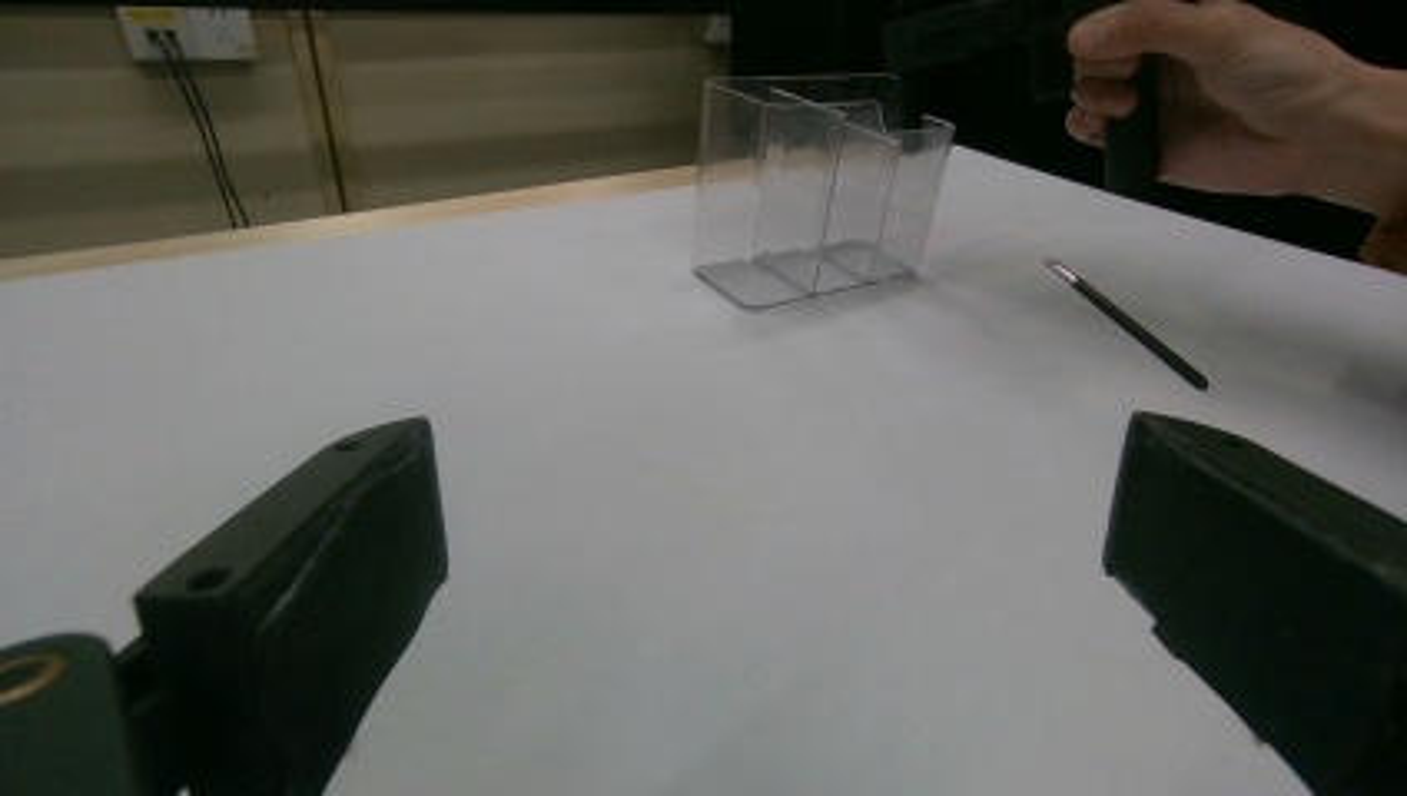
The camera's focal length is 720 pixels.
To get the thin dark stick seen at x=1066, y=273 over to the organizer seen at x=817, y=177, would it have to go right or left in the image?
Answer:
left
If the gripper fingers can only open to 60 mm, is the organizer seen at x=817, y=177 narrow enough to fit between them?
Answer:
no
